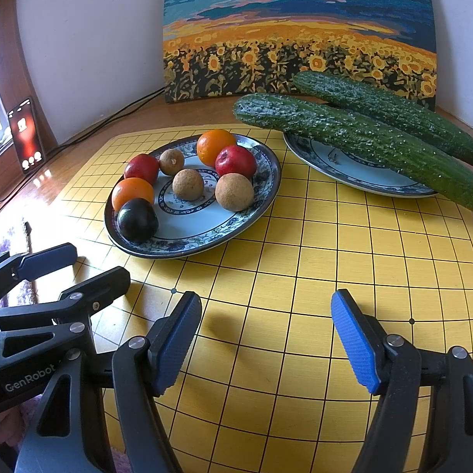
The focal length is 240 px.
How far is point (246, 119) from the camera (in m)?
0.208
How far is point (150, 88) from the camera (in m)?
0.405
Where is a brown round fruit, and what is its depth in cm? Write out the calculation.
Location: (233, 189)
Edge pixels: (215, 192), (253, 192)
Size in the image = 253 - 215 = 38 px
Actual size ~ 2.6 cm
Distance = focal length * actual size / size in the image = 240 * 2.6 / 38 = 16.4 cm
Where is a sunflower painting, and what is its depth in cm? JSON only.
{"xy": [235, 33], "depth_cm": 29.1}
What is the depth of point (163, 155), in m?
0.188
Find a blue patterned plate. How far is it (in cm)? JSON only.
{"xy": [362, 174], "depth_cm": 18.5}
